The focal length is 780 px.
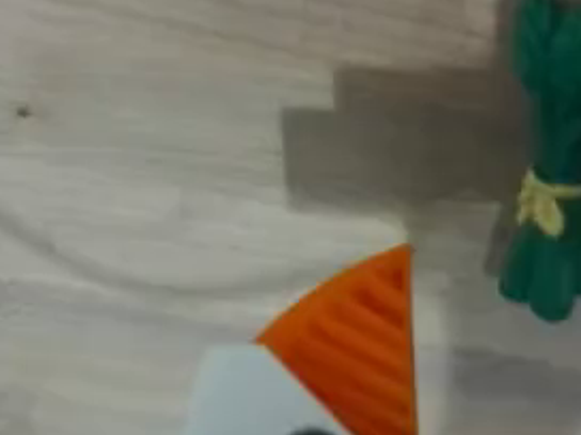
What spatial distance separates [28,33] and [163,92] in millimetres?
40

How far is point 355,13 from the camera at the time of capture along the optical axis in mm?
221

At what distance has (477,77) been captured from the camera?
0.727 ft

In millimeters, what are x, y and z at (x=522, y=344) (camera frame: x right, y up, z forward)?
(78, -43, 252)

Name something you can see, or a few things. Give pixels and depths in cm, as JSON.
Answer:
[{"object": "vegetable", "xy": [567, 171], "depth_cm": 20.3}]

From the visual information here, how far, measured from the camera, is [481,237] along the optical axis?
24.0 centimetres

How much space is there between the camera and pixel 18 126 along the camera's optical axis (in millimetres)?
250

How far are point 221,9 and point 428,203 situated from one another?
3.20 inches

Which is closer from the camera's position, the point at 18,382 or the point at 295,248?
the point at 295,248

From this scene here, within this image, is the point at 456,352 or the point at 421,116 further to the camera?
the point at 456,352

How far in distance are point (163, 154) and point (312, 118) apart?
0.047 m

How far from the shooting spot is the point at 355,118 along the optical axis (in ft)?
0.760

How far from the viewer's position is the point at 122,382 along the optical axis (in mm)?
281

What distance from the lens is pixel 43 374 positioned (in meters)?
0.285

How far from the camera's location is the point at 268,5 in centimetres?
22.5

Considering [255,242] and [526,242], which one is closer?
[526,242]

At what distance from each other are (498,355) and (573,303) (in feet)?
0.132

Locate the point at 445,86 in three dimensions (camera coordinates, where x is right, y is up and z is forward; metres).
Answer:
(0.045, 0.038, 0.224)
